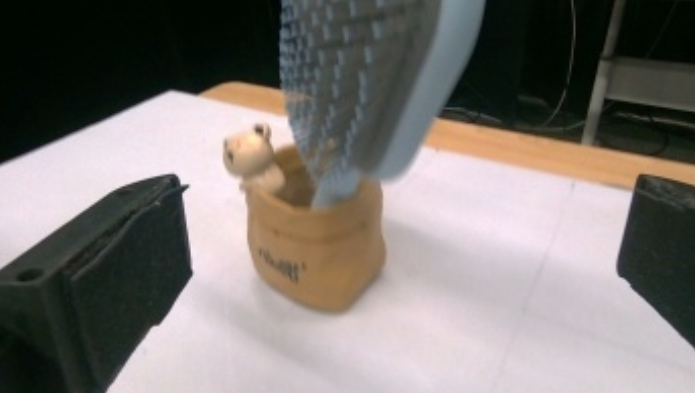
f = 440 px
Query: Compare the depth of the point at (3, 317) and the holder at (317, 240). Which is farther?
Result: the holder at (317, 240)
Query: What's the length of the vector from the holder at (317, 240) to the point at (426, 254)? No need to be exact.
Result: 97 millimetres
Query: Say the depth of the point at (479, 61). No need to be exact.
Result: 1730 millimetres
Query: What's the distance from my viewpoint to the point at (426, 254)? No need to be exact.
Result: 296 millimetres
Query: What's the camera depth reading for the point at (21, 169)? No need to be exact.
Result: 453 millimetres
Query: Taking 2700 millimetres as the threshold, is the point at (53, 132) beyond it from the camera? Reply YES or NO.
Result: NO
